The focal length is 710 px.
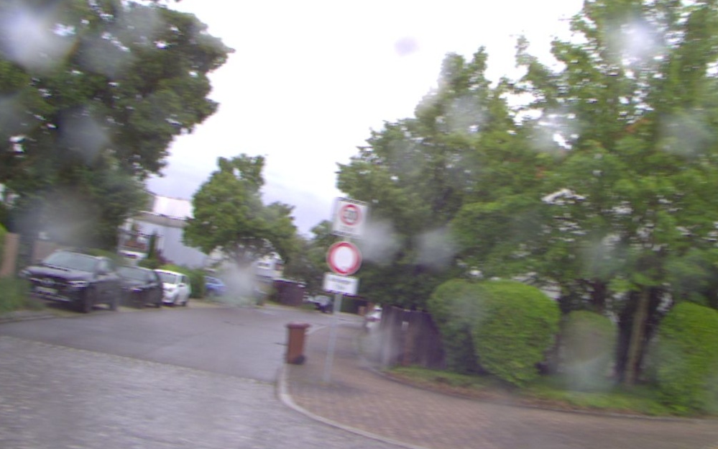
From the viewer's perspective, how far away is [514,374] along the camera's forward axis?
13926 millimetres

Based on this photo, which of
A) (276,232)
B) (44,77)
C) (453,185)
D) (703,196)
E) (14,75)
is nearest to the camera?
(14,75)

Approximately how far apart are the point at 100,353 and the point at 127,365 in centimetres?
125

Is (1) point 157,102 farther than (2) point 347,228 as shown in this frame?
Yes

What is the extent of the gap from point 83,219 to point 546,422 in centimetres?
2558

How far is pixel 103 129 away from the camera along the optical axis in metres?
15.0

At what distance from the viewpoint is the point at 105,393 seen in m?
8.61

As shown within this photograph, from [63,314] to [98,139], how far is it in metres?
5.50

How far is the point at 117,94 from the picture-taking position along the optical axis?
14628 mm

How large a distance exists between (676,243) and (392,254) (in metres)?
8.27

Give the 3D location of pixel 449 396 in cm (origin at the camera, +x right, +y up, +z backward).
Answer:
(179, -325, -1361)

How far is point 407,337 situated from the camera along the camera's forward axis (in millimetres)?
17427

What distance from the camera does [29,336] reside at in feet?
43.1

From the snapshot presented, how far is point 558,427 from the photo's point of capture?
10.3 metres

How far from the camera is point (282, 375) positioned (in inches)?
551

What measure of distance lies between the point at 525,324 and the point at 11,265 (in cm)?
1835

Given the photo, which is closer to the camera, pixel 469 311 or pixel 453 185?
pixel 469 311

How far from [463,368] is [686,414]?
16.1 feet

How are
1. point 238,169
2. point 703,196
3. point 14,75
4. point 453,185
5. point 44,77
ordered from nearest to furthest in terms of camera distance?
point 14,75, point 44,77, point 703,196, point 453,185, point 238,169

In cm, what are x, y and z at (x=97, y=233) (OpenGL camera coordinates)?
(-1108, -45, -3113)

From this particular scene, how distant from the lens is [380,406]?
11161mm

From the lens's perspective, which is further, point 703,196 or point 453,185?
point 453,185

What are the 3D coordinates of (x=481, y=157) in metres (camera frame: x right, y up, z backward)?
(3.04, 1.57, -17.60)
